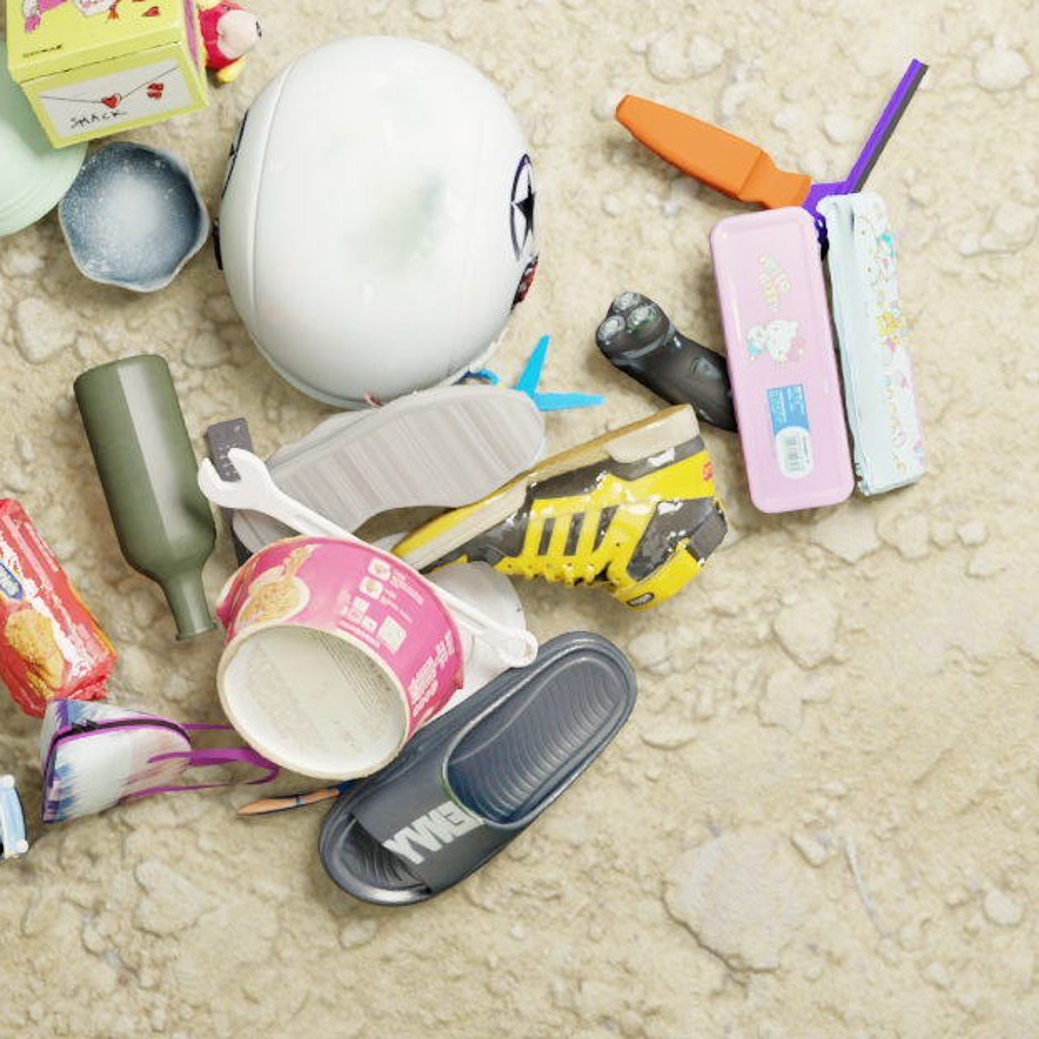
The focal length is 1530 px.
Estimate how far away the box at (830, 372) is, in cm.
108.0
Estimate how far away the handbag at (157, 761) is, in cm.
109.9
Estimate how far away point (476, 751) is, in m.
1.048
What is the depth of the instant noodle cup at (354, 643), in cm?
106.4
